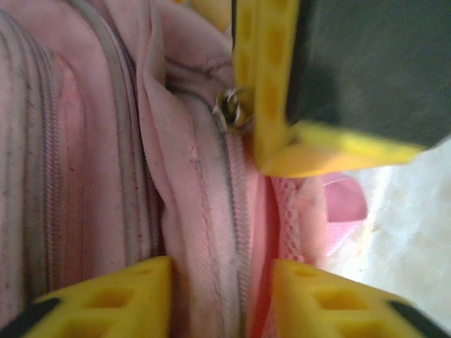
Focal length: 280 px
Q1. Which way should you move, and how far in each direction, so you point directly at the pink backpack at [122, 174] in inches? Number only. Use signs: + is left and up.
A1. 1.4, 1.0

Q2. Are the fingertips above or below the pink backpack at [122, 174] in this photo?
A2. below

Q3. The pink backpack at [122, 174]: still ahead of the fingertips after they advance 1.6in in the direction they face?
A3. no

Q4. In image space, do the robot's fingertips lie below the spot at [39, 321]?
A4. no

